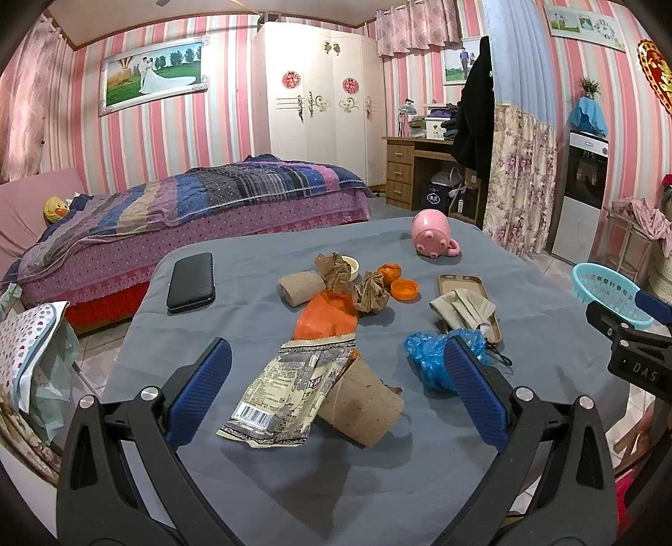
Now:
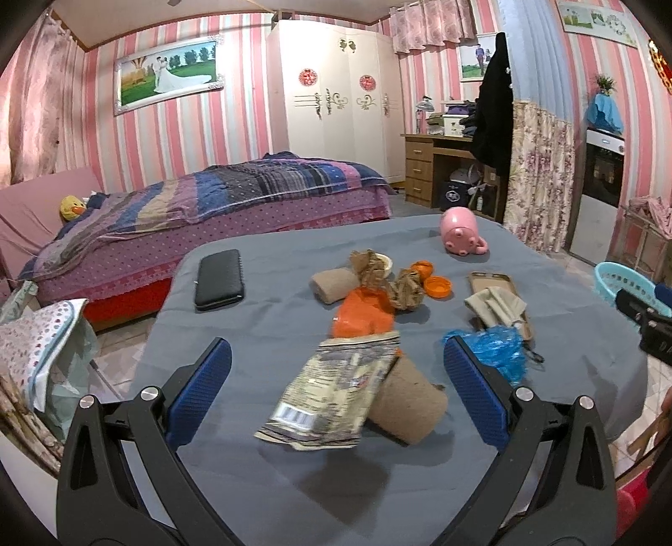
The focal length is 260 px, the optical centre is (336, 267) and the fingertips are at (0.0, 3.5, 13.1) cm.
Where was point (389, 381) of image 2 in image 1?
[341, 383]
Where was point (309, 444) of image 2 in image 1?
[264, 442]
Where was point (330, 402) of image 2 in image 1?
[287, 403]
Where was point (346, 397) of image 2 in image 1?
[302, 398]
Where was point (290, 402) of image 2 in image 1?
[250, 401]
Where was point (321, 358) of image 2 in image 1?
[281, 359]
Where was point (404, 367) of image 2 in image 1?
[357, 370]
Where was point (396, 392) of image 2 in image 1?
[348, 394]
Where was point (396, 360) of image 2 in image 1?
[351, 362]
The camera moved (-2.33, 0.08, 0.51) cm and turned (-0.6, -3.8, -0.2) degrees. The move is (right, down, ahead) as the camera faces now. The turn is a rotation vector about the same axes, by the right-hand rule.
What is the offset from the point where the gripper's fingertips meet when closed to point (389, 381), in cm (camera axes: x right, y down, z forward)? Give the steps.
Same point in image 1: (341, 383)
Lens distortion: too large to triangulate
Estimated depth: about 17.5 cm
Right of the camera: about 4.0 cm
Down from the camera: about 8.4 cm
Offset = (right, down, depth) - fingertips = (4.0, 8.4, 17.5) - (0.0, 3.5, 13.1) = (4.0, 4.9, 4.4) cm
Is that point where the fingertips would close? no
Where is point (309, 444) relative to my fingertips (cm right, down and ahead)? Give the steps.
Same point in image 1: (264, 442)
Lens distortion: too large to triangulate
Estimated depth: about 15.0 cm
Right of the camera: about -1.8 cm
Down from the camera: about 12.3 cm
Offset = (right, down, depth) - fingertips = (-1.8, 12.3, 15.0) - (0.0, 3.5, 13.1) = (-1.8, 8.8, 1.9) cm
Is that point where the fingertips would close? no
